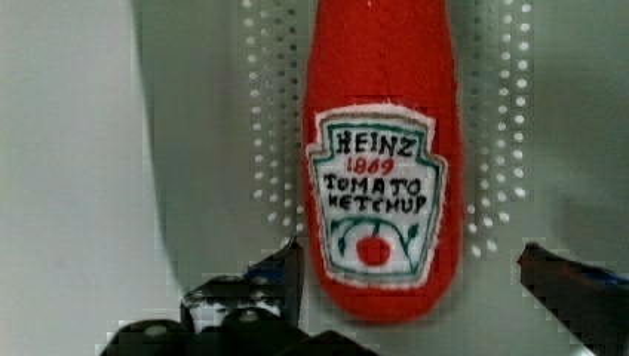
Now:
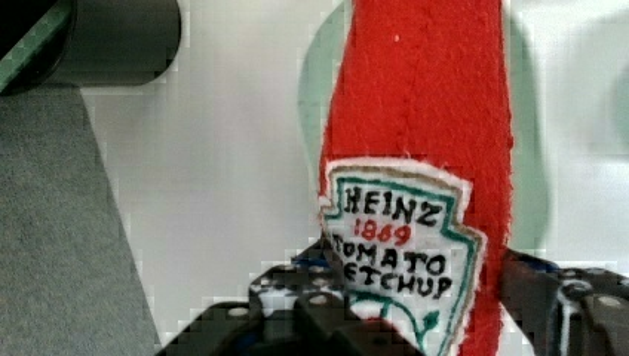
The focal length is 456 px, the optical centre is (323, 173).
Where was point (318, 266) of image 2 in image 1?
on the gripper
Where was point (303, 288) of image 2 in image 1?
on the gripper
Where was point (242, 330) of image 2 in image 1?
on the gripper
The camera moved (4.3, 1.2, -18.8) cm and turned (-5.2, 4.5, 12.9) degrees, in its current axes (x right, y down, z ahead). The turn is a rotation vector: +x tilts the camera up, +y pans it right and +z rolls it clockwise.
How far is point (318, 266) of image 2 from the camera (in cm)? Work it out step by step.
Same point in image 1: it moves with the camera, so can't triangulate
Depth by eye: about 13.1 cm
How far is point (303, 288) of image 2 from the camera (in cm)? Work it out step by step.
Same point in image 1: it moves with the camera, so can't triangulate
Depth by eye: about 11.6 cm
